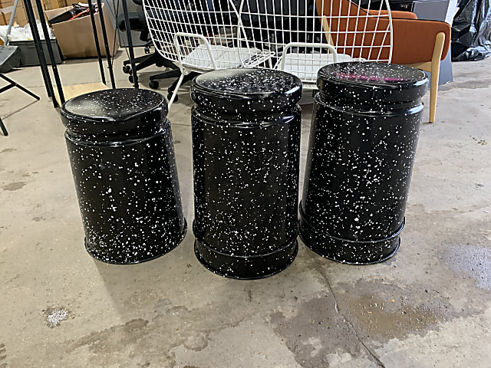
**Question:** camera to the black enamel bin with lid at pixel (246, 170) distance pls
A) 10.3 ft
B) 4.8 ft
**Answer:** B) 4.8 ft

**Question:** Given the grey storage bin at pixel (32, 53) and pixel (357, 278), return the one farther from the camera.
A) pixel (357, 278)
B) the grey storage bin at pixel (32, 53)
**Answer:** B) the grey storage bin at pixel (32, 53)

**Question:** Along the viewing direction, how far away is the bin base ring at pixel (245, 262)?
A) 9.9 ft
B) 18.8 ft
C) 35.7 ft
D) 5.2 ft
**Answer:** D) 5.2 ft

